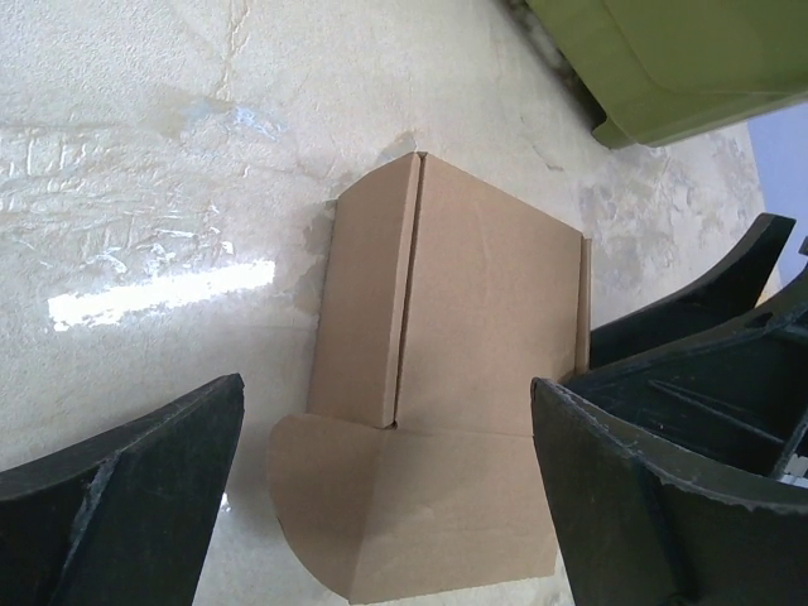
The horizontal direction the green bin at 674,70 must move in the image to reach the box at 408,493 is left.
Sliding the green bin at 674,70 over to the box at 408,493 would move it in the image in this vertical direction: down.
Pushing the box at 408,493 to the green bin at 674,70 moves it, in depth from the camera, farther
